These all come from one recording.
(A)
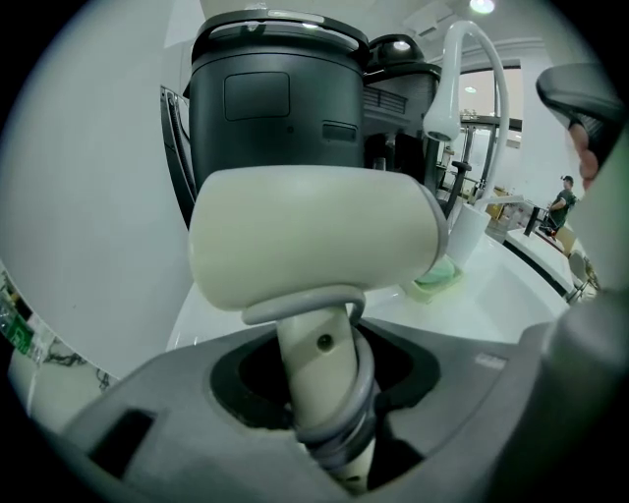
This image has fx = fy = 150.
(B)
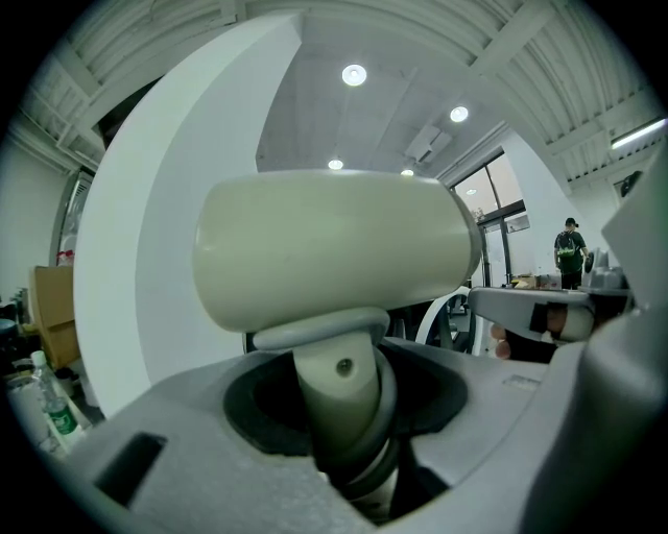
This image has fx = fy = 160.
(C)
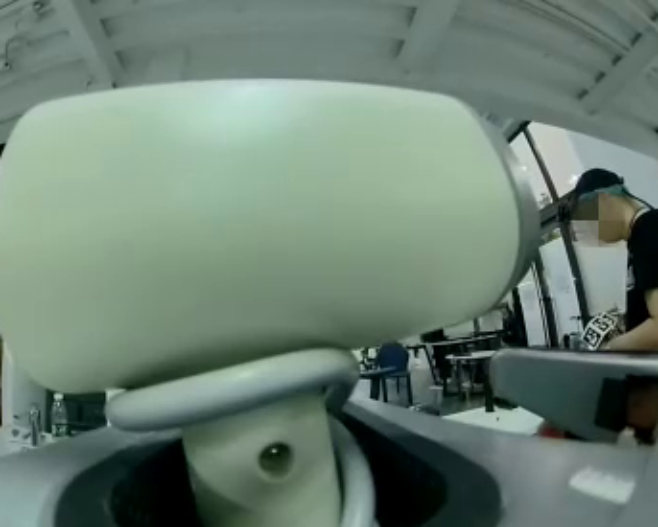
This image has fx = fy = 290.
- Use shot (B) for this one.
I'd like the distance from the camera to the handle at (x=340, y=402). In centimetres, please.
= 6.6
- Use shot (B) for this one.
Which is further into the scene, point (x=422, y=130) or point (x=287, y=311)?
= point (x=422, y=130)
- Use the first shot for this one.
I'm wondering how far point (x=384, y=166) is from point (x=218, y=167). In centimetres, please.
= 61.8
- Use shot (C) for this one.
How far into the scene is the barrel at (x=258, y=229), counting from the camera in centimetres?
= 5.8
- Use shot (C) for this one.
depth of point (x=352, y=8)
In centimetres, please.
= 140.3
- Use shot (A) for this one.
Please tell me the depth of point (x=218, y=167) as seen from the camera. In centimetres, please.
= 31.5
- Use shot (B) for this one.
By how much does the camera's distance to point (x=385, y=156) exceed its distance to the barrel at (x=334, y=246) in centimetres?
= 490.7
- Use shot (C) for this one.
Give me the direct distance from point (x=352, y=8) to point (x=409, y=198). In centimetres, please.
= 198.3
